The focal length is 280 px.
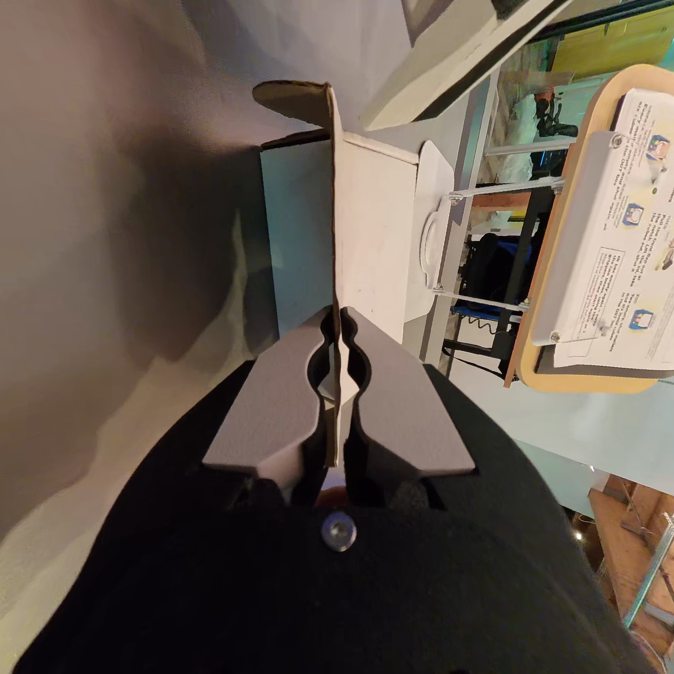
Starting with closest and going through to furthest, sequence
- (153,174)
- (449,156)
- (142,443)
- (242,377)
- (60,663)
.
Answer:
1. (60,663)
2. (242,377)
3. (153,174)
4. (142,443)
5. (449,156)

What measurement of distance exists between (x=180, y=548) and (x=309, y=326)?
7.9 centimetres

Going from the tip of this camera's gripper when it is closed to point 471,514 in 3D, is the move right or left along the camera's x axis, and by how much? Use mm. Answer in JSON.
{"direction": "right", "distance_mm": 26}

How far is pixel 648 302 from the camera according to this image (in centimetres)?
34.2

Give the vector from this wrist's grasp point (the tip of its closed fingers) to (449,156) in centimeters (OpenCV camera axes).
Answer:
(16.7, -25.4, 26.8)

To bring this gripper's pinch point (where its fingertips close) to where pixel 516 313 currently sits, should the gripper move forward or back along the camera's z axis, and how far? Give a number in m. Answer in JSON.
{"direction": "forward", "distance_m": 1.467}

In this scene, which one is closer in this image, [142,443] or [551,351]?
[142,443]

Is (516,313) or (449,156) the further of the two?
(516,313)

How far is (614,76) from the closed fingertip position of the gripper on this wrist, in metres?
0.36

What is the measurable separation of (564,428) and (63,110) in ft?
16.94

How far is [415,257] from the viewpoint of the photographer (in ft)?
1.27

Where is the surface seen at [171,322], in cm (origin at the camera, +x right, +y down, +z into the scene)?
(-8.1, -0.7, 13.9)

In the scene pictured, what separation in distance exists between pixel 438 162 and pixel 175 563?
0.46 m

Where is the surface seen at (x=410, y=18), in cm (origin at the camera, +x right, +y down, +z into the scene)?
(2.7, -11.6, 10.3)

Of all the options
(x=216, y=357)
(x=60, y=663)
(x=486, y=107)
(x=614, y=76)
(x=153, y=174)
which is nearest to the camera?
(x=60, y=663)

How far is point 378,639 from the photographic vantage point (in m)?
0.04

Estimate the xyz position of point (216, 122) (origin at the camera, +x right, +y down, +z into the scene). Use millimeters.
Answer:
(-58, -103, 135)

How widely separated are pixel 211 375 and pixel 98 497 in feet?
0.23

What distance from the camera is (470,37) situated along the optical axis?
9.6 centimetres

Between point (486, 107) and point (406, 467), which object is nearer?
point (406, 467)

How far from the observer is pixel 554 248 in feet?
1.00

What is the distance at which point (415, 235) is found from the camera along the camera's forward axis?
371 millimetres

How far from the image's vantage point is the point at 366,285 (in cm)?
17.7

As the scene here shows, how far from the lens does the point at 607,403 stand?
3559 mm

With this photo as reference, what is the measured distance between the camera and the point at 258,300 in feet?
0.59

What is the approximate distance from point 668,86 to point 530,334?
0.26 m

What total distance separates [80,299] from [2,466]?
6.4 centimetres
